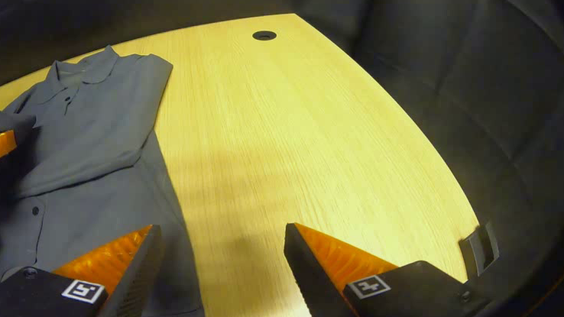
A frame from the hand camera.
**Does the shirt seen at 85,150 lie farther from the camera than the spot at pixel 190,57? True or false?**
False.

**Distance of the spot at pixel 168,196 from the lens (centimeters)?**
About 23.6 centimeters.

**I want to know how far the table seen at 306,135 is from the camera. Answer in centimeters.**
About 30.6 centimeters.

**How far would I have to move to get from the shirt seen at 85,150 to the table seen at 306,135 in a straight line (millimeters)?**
About 292 millimeters.

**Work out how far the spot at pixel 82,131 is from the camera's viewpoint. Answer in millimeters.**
About 265 millimeters.

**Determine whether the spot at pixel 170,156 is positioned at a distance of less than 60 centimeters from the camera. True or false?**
True.

